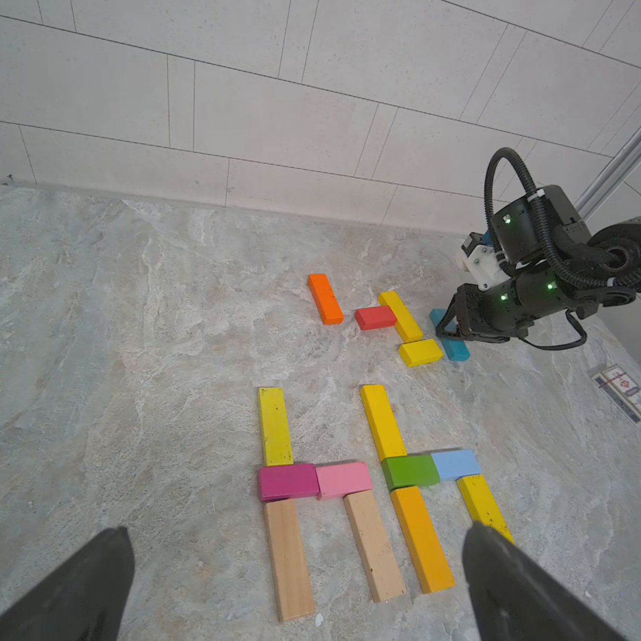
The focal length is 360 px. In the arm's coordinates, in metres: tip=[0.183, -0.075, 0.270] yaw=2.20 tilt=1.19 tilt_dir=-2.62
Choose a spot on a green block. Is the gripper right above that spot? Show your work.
Green block: at (408, 470)
Going straight down, the gripper lands at: (220, 623)
Gap right in the image ≈ 0.188 m
Gap up in the image ≈ 0.128 m
Image right, in the arm's axes = (cos(yaw), sin(yaw)) = (cos(2.20), sin(2.20)) = (-0.589, 0.808)
Image up, in the arm's axes = (-sin(yaw), cos(yaw)) = (-0.808, -0.589)
Move = gap right × image right + gap up × image up = 0.188 × (-0.589, 0.808) + 0.128 × (-0.808, -0.589) = (-0.214, 0.077) m
Goal = tip + move = (0.183, -0.075) + (-0.214, 0.077) = (-0.031, 0.002) m
Distance to move = √((-0.214)² + 0.077²) = 0.227 m
Lined up (within 0.02 m)? 0.227 ≥ 0.02, so no
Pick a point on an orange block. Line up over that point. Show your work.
Orange block: at (330, 312)
Going straight down, the gripper lands at: (220, 623)
Gap right in the image ≈ 0.108 m
Gap up in the image ≈ 0.334 m
Image right, in the arm's axes = (cos(yaw), sin(yaw)) = (cos(2.20), sin(2.20)) = (-0.589, 0.808)
Image up, in the arm's axes = (-sin(yaw), cos(yaw)) = (-0.808, -0.589)
Move = gap right × image right + gap up × image up = 0.108 × (-0.589, 0.808) + 0.334 × (-0.808, -0.589) = (-0.333, -0.109) m
Goal = tip + move = (0.183, -0.075) + (-0.333, -0.109) = (-0.150, -0.184) m
Distance to move = √((-0.333)² + (-0.109)²) = 0.350 m
Lined up already (within 0.02 m)? 0.350 ≥ 0.02, so no
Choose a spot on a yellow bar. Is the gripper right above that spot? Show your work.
Yellow bar: at (270, 395)
Going straight down, the gripper lands at: (220, 623)
Gap right in the image ≈ 0.028 m
Gap up in the image ≈ 0.197 m
Image right, in the arm's axes = (cos(yaw), sin(yaw)) = (cos(2.20), sin(2.20)) = (-0.589, 0.808)
Image up, in the arm's axes = (-sin(yaw), cos(yaw)) = (-0.808, -0.589)
Move = gap right × image right + gap up × image up = 0.028 × (-0.589, 0.808) + 0.197 × (-0.808, -0.589) = (-0.176, -0.093) m
Goal = tip + move = (0.183, -0.075) + (-0.176, -0.093) = (0.007, -0.168) m
Distance to move = √((-0.176)² + (-0.093)²) = 0.199 m
Lined up (within 0.02 m)? 0.199 ≥ 0.02, so no
